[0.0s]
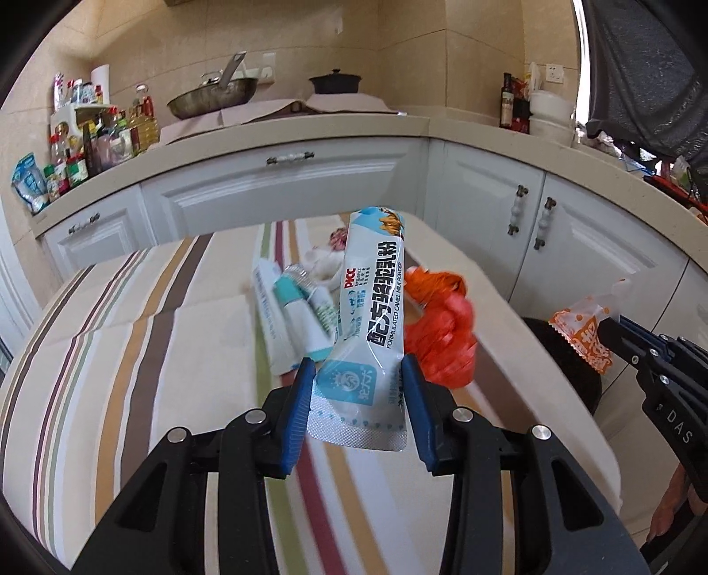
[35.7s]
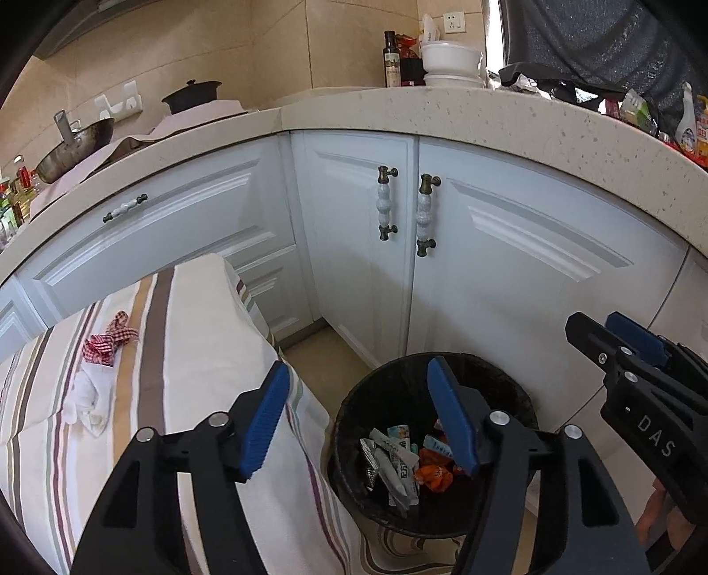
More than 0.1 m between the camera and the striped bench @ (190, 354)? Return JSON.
{"result": true}

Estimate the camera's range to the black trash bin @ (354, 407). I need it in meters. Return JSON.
{"result_m": 0.353}

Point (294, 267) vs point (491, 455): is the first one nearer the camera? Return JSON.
{"result": false}

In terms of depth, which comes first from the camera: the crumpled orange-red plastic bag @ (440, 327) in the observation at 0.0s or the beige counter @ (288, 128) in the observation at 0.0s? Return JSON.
{"result": "crumpled orange-red plastic bag"}

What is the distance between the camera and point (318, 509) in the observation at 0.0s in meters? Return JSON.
{"result_m": 0.120}

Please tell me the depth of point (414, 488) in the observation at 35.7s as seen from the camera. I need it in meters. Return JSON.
{"result_m": 0.317}

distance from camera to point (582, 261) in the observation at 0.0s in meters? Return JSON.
{"result_m": 0.389}

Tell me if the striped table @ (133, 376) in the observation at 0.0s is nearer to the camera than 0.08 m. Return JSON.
{"result": false}

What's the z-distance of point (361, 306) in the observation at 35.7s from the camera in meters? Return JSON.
{"result_m": 0.653}

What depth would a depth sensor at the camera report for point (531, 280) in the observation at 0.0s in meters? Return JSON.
{"result_m": 0.529}

